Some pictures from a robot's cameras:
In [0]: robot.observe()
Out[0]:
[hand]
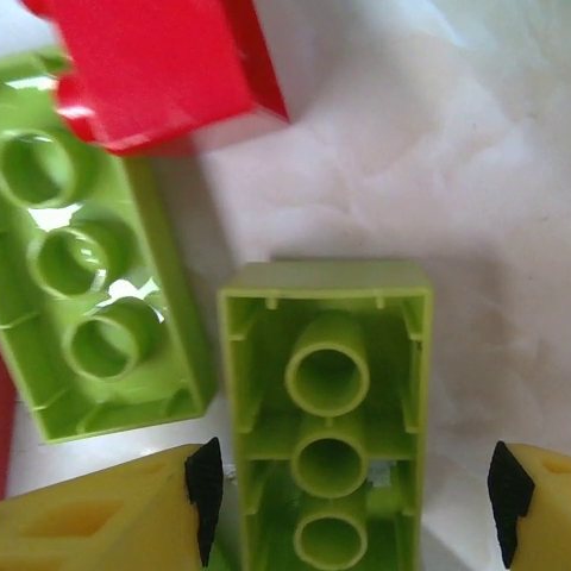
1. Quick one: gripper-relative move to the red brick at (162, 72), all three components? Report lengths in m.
0.023 left, then 0.072 up, then 0.009 back
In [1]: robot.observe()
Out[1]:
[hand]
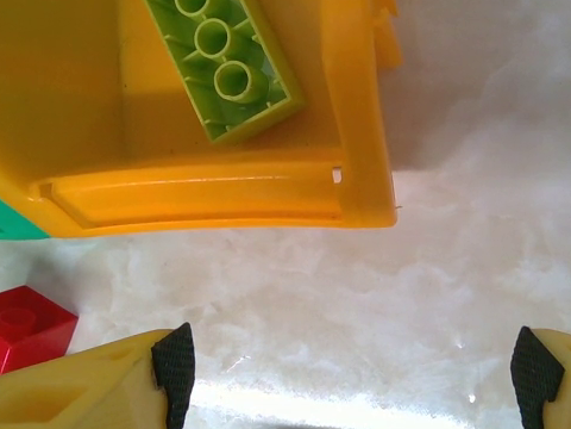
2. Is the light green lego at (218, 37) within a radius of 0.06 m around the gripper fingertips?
no
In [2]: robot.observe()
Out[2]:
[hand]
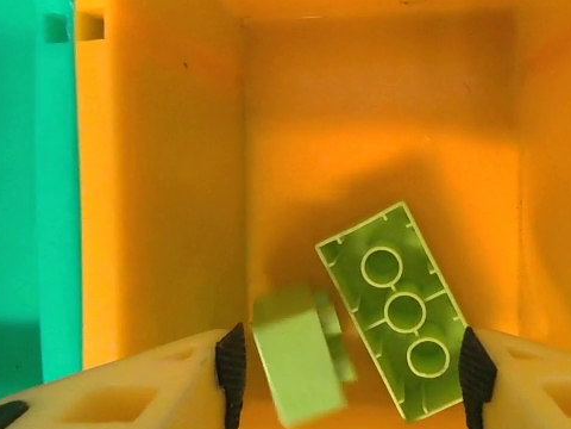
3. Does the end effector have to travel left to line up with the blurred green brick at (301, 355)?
yes
